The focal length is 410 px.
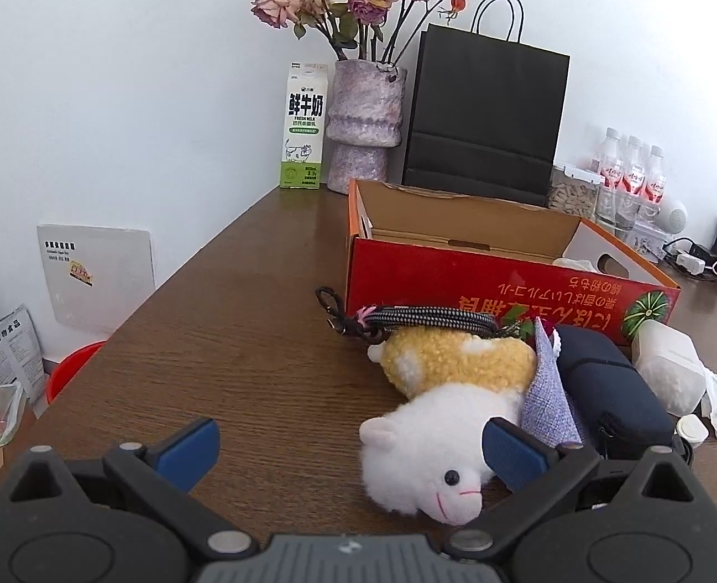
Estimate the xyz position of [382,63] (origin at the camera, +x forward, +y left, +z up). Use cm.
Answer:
(60.7, -4.1, 37.6)

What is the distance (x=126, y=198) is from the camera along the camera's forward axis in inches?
34.36

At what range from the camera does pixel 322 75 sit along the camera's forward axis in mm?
656

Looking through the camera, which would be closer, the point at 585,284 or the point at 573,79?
the point at 585,284

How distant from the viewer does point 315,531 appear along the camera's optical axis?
166 millimetres

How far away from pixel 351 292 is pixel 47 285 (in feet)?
3.854

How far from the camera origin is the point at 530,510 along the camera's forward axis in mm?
64

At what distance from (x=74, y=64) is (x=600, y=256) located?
45.74 inches

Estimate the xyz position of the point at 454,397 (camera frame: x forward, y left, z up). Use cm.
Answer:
(18.9, -4.6, -5.0)

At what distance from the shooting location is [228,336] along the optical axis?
0.972ft

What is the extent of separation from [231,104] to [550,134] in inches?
24.32

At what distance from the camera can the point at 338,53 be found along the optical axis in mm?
614

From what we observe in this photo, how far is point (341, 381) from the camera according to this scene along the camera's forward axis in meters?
0.266

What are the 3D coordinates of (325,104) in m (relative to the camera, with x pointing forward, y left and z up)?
(0.673, 0.057, 0.329)

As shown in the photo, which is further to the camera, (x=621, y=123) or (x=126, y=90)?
(x=126, y=90)

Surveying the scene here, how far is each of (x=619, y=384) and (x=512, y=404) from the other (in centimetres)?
11.3

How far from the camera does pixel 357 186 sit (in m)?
0.496

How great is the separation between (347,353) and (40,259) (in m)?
1.177

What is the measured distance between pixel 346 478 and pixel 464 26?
2.528ft

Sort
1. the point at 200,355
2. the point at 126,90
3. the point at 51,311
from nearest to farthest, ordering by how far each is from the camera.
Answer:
the point at 200,355
the point at 126,90
the point at 51,311

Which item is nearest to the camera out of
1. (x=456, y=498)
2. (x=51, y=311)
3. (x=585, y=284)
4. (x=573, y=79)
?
(x=456, y=498)

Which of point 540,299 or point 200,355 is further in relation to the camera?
point 540,299

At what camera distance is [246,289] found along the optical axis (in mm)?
367
